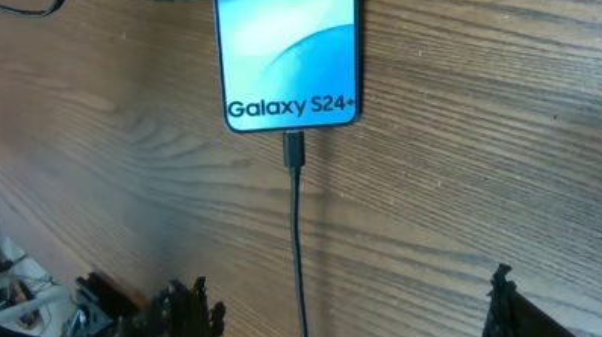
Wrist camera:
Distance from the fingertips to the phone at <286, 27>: 8.0 in.
